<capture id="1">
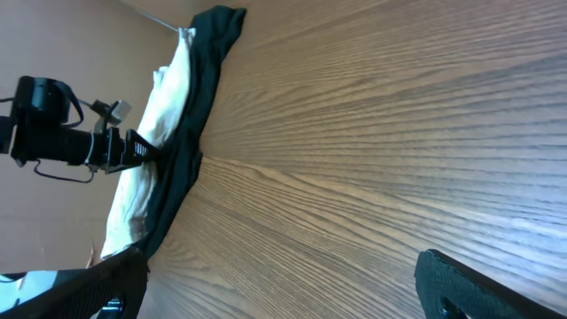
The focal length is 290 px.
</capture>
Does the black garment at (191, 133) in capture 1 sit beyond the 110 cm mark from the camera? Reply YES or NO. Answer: NO.
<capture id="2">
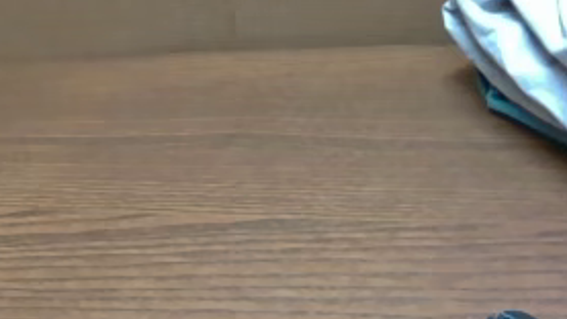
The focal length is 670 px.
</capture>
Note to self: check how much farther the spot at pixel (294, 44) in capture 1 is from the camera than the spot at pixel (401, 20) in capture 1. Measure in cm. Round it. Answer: The spot at pixel (294, 44) in capture 1 sits deeper in the scene than the spot at pixel (401, 20) in capture 1, by 13 cm.
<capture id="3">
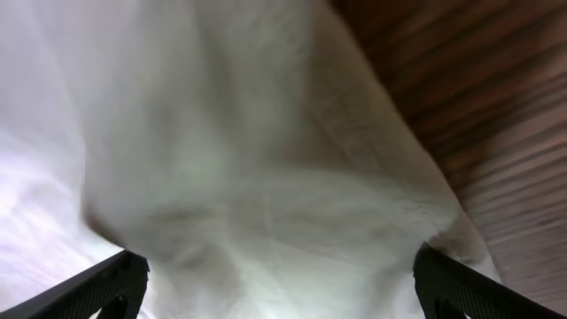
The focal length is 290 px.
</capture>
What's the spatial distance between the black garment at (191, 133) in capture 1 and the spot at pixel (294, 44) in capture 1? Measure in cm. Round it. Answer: The distance of the black garment at (191, 133) in capture 1 from the spot at pixel (294, 44) in capture 1 is about 27 cm.
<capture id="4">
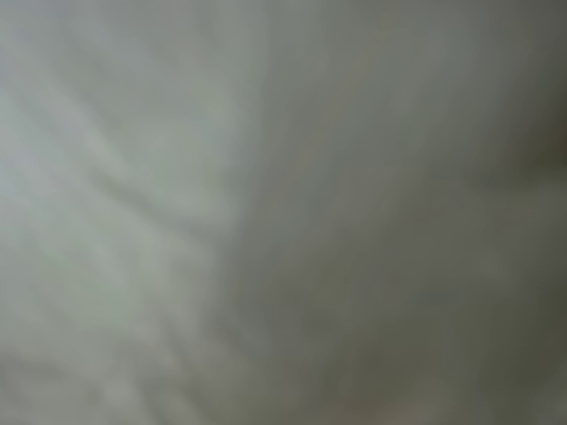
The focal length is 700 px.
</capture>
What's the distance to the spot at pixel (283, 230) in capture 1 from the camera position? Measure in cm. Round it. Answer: The spot at pixel (283, 230) in capture 1 is at a depth of 34 cm.
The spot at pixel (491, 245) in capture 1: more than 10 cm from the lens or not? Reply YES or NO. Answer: YES.
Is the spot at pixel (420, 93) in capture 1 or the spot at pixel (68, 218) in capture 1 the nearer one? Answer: Comparing how far the spot at pixel (420, 93) in capture 1 and the spot at pixel (68, 218) in capture 1 are from the camera, the nearer is the spot at pixel (420, 93) in capture 1.
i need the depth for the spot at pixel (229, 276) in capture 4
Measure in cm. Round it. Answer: Along the camera's viewing axis, the spot at pixel (229, 276) in capture 4 is 16 cm out.
